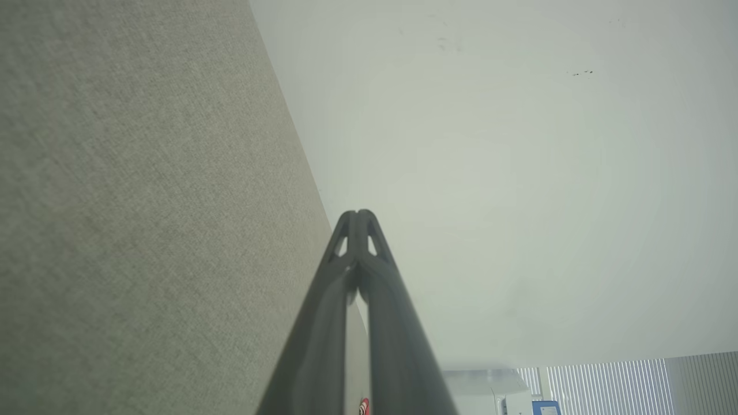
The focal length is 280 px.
Q1. Which is the more distant of point x=221, y=392 and point x=605, y=49?
A1. Point x=605, y=49.

Q2. Depth to point x=256, y=208, please.
A2. It's about 10.2 inches away.

Q3. What's the camera depth reading for point x=565, y=169?
A3. I'd estimate 24.1 inches.

Q4. Tell me how far into the scene point x=264, y=221 sits, measured from the camera.
A4. Looks like 10.6 inches.

Q5. Checking: how far is point x=664, y=155 from my camera right now?
A5. Around 22.8 inches.

